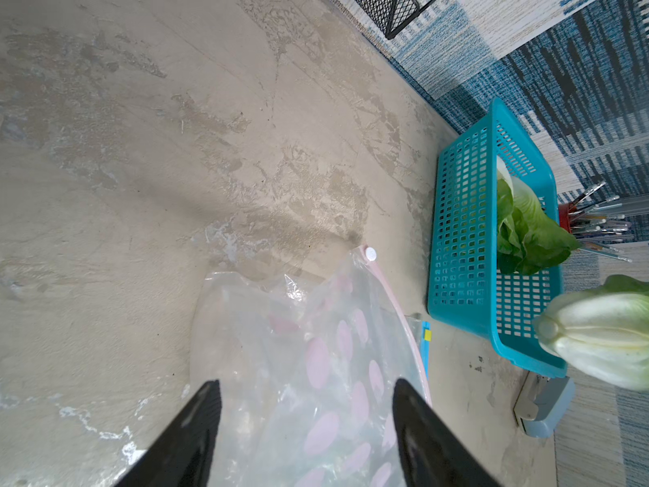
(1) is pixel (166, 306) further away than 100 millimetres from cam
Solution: yes
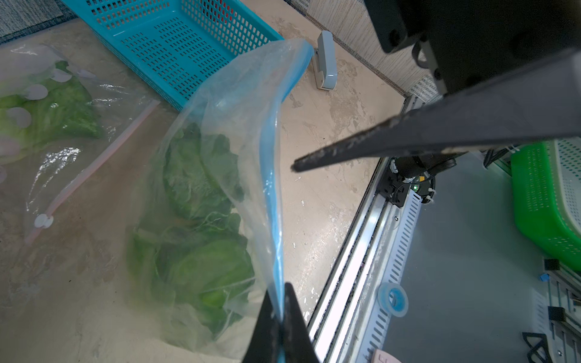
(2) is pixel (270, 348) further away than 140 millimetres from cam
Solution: no
